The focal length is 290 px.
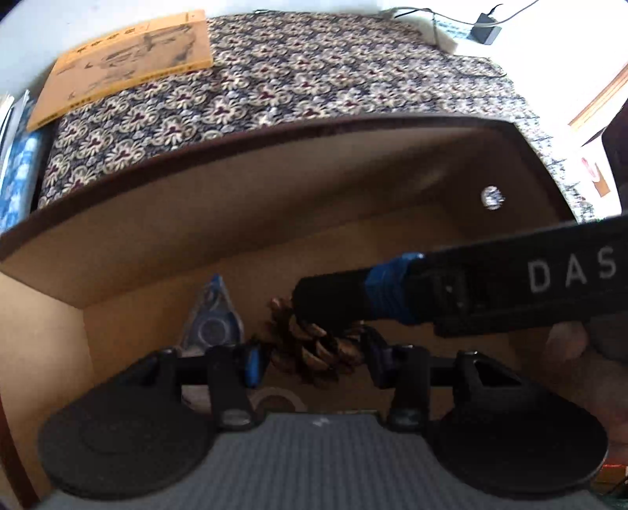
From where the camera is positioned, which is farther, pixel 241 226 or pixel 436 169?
pixel 436 169

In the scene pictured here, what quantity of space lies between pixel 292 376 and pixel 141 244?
0.114m

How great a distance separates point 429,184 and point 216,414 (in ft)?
0.660

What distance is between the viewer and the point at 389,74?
30.9 cm

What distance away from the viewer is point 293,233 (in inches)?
7.46

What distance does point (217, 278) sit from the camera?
173 mm

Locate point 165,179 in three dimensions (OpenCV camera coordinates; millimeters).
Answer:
(-59, -30, 94)

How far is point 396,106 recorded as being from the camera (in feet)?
0.932

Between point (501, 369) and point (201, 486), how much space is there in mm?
89

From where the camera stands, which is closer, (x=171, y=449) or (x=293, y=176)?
(x=171, y=449)

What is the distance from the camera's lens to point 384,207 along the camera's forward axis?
211mm

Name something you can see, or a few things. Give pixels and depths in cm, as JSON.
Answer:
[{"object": "cardboard box", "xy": [275, 204], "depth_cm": 14.8}, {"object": "pine cone", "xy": [310, 345], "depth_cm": 14.3}, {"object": "book", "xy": [130, 59], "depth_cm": 22.8}]

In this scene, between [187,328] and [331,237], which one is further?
[331,237]

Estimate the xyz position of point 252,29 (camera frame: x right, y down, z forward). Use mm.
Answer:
(-97, -318, 298)

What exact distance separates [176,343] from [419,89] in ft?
1.212

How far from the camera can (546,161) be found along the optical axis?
32.7cm

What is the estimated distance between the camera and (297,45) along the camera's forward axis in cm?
29.8

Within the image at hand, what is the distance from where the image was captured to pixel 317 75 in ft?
0.908
